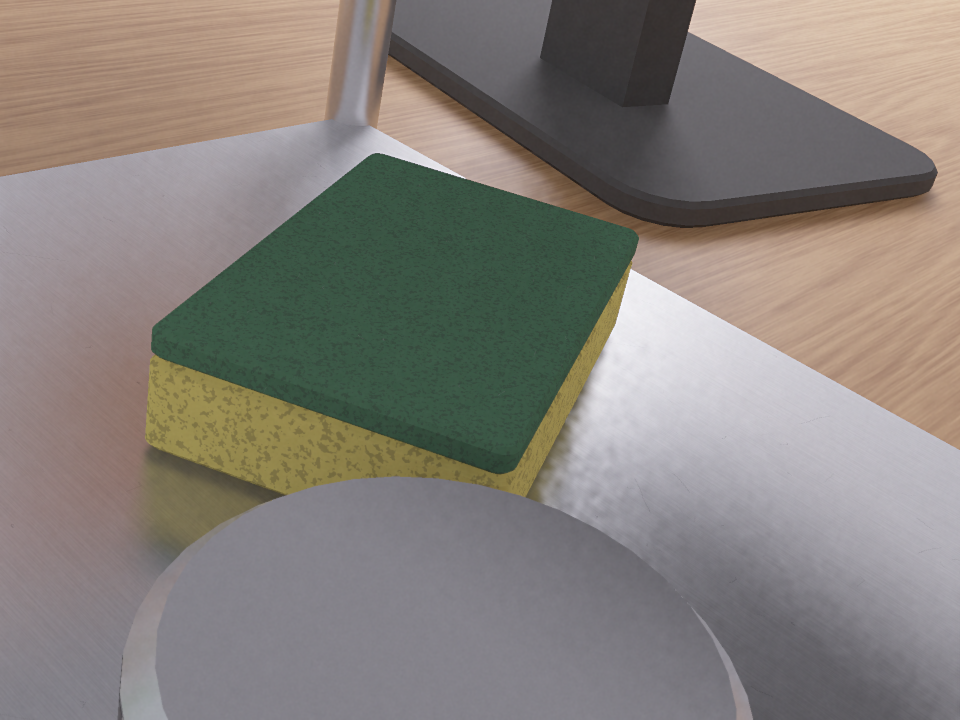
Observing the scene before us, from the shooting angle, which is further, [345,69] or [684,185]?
[684,185]

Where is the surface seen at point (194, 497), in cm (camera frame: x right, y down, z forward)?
(-5.4, 2.6, 24.3)

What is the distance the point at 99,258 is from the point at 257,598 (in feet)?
0.547

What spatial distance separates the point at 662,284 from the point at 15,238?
189mm

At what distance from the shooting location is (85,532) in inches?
9.01

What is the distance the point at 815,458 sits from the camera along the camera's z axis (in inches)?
11.69

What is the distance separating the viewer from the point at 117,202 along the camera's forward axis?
0.343 meters

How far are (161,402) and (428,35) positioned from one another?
32.9cm

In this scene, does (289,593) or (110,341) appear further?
(110,341)

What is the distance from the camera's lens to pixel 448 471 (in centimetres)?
23.2

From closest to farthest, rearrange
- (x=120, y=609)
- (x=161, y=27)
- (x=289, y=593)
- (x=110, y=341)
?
(x=289, y=593) < (x=120, y=609) < (x=110, y=341) < (x=161, y=27)

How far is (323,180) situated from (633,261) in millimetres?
101

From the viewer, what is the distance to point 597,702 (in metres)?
0.167

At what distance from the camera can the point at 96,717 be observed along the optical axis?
19.4 centimetres

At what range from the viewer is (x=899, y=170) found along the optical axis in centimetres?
50.1

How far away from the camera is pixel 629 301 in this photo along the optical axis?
1.145 ft

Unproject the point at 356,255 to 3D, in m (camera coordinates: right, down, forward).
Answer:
(-0.027, -0.023, 0.280)
